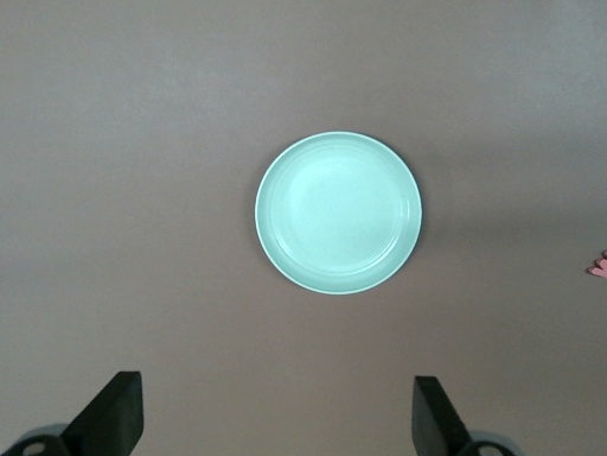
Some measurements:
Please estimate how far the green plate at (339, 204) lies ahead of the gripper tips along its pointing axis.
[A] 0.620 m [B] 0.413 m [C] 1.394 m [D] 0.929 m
[B] 0.413 m
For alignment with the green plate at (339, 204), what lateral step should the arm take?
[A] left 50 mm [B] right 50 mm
[B] right 50 mm
